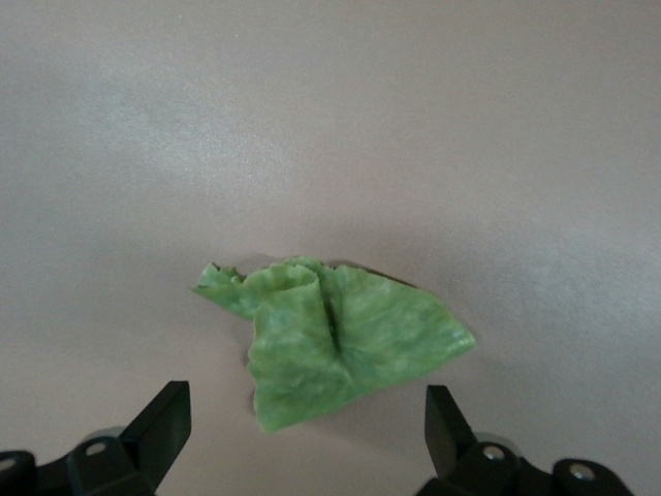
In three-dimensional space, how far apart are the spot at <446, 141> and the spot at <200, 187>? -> Straight line: 12.9 centimeters.
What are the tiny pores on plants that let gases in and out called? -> Stomata
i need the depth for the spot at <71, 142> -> Approximately 20.6 centimeters.
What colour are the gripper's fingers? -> Black
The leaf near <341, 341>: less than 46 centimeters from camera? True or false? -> True
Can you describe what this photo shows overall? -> A single crumpled piece of green leaf, resembling lettuce or cabbage, rests on a plain, smooth greyish surface. Two black gripper fingers reach in from the bottom corners of the view. Soft patches of light reflect off the surface, and nothing else is around.
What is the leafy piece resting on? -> The leafy piece is resting on a plain, smooth, greyish surface.
